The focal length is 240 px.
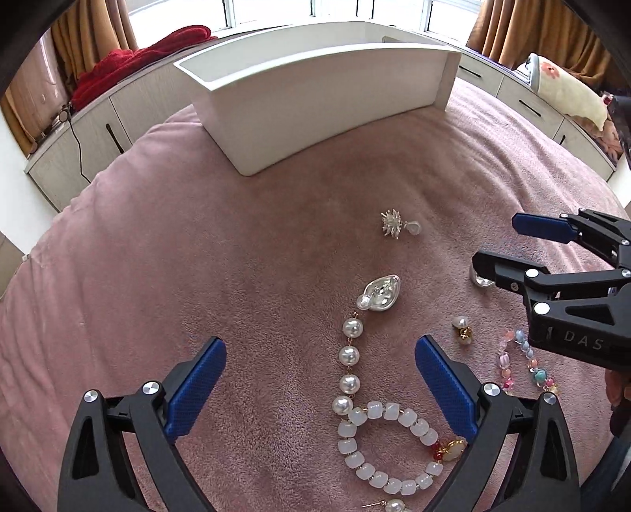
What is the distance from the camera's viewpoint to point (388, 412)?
0.113 meters

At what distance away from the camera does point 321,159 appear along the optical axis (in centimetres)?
20.1

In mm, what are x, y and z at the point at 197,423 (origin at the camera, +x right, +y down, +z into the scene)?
(-73, 92, 112)

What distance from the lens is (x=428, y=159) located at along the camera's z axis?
199 mm

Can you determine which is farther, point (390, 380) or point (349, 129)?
point (349, 129)

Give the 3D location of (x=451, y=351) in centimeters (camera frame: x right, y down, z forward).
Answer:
(8.3, 5.0, 12.9)

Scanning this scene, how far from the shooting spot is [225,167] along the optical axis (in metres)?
0.201

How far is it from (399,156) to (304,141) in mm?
90

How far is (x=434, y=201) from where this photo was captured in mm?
178

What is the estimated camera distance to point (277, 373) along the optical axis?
0.128m

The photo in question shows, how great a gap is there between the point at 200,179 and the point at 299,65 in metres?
0.133

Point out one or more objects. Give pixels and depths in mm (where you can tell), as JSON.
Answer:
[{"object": "white bead bracelet", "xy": [387, 449]}, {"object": "white open box", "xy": [316, 91], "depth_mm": 154}, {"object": "pearl strand", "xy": [349, 357]}, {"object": "spiky flower earring", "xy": [396, 227], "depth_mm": 156}]

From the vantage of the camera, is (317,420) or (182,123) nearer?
(317,420)

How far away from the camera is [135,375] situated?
4.79 inches

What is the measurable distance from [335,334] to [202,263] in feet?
0.336

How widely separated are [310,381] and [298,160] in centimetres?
18.0

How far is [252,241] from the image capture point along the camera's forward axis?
0.540ft

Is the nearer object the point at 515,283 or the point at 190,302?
the point at 515,283
